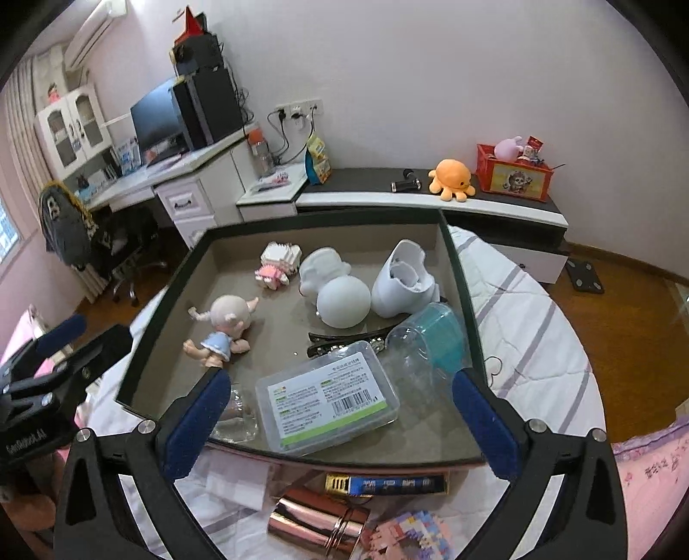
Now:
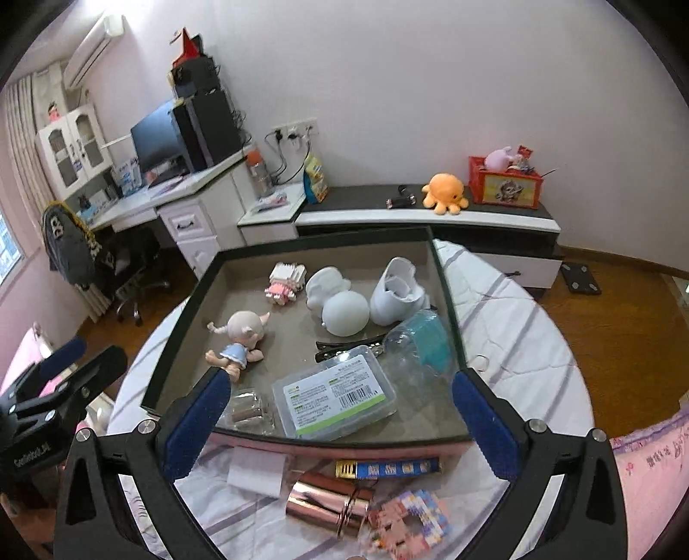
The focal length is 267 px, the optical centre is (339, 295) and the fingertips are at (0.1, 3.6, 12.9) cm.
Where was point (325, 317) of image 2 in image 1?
[320, 305]
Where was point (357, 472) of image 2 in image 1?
[350, 488]
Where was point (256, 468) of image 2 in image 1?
[237, 475]
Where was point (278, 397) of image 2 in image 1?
[262, 399]
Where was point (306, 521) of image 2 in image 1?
[290, 542]
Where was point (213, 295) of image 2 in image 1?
[199, 277]
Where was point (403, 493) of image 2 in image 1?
[402, 514]
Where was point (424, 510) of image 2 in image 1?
[423, 534]
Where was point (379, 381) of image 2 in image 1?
[380, 383]
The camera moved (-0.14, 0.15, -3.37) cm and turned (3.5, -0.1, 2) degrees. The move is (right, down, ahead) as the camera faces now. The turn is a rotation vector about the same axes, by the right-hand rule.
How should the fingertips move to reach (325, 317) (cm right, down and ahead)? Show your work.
Match in image 1: (320, 305)
Lens distortion: small
Without the rotation = (320, 305) rotated by (-3.5, 0.1, -2) degrees = (321, 322)
Disparity in y = 322 - 317 = 5 px, too small to triangulate
Depth ≈ 25.5 cm
Right of the camera = (x - centre x) * depth / focal length = (325 - 339) * 25.5 / 267 = -1.3 cm
Down from the camera = (y - centre y) * depth / focal length = (317 - 295) * 25.5 / 267 = 2.1 cm
Offset = (right, down, depth) - fingertips = (-1.3, 2.1, 25.5) - (0.1, 3.6, 12.9) = (-1.4, -1.5, 12.6) cm
Would the fingertips close on that exact spot? no
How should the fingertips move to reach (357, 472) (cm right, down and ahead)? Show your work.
Match in image 1: (350, 488)
Lens distortion: too large to triangulate
Depth ≈ 16.2 cm
Right of the camera ≈ 1.3 cm
Down from the camera ≈ 12.9 cm
Offset = (right, down, depth) - fingertips = (1.3, 12.9, 16.2) - (0.1, 3.6, 12.9) = (1.2, 9.3, 3.3) cm
Would the fingertips close on that exact spot? no
